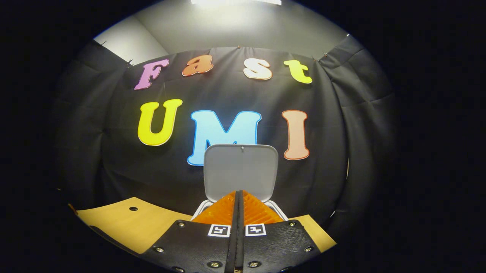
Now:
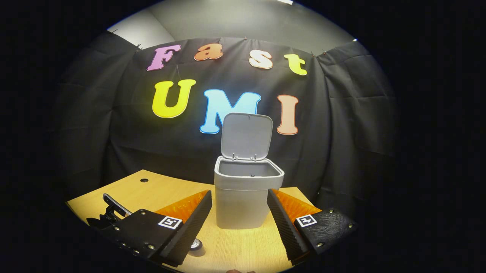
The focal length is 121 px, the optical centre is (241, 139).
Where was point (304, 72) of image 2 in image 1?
[309, 79]
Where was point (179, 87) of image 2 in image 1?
[164, 108]
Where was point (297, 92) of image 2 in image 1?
[304, 105]
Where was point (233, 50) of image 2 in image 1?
[224, 61]
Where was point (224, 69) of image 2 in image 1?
[215, 85]
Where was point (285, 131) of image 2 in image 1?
[294, 155]
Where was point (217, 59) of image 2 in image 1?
[206, 72]
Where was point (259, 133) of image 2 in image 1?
[259, 169]
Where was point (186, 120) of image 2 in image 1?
[173, 149]
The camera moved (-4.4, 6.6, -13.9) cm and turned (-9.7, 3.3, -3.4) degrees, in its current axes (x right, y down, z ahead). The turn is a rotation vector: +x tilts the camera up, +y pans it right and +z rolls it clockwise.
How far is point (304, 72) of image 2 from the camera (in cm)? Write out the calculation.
Same point in image 1: (309, 79)
Lens distortion: too large to triangulate
Estimated depth ≈ 72.1 cm
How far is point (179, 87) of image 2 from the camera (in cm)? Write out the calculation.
Same point in image 1: (164, 108)
Lens distortion: too large to triangulate
Estimated depth ≈ 62.4 cm
